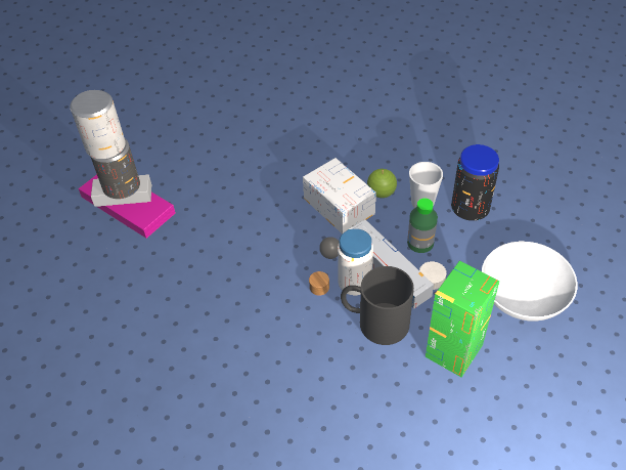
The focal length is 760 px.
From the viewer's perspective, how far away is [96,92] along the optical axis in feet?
4.580

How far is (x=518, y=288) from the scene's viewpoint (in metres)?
1.424

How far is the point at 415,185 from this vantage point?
150.2 centimetres

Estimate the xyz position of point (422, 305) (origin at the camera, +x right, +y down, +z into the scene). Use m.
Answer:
(0.205, 0.132, 1.412)

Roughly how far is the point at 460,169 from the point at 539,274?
25.1 cm

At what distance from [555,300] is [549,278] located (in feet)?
0.168

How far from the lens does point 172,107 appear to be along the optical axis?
5.869 ft

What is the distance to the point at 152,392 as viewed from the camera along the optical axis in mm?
1318

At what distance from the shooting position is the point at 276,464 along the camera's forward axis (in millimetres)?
1227

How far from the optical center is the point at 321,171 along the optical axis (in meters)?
1.548

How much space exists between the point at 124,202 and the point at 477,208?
708 mm

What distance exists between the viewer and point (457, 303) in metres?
1.176

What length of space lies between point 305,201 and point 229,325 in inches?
12.99

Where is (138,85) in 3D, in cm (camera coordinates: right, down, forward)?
(-41.4, -35.5, 184.2)

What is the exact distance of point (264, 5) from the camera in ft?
6.690

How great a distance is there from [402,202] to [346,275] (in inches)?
10.61

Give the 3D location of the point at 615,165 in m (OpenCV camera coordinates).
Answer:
(0.657, -0.151, 1.626)

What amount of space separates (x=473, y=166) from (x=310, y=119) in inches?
18.16
